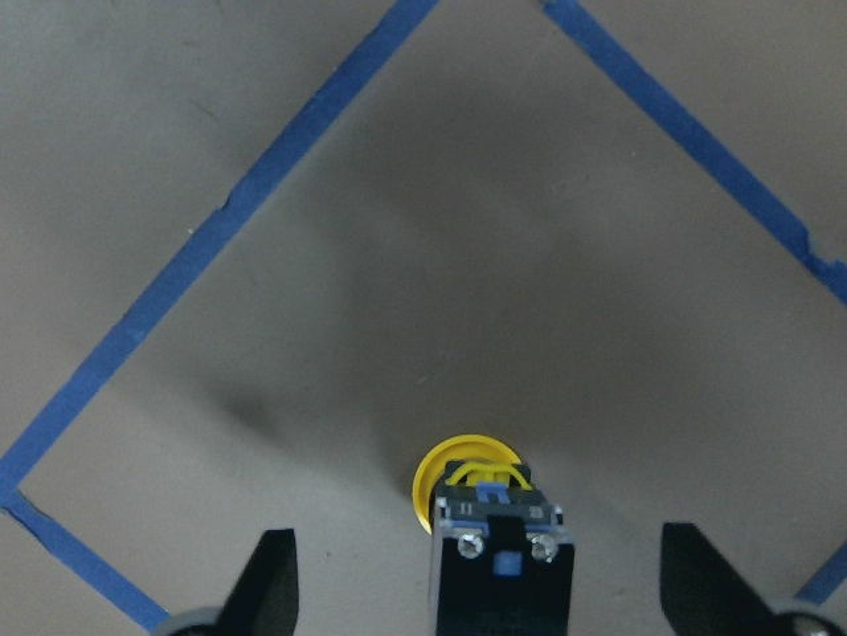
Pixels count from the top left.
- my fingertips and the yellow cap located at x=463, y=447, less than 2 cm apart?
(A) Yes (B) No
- (B)
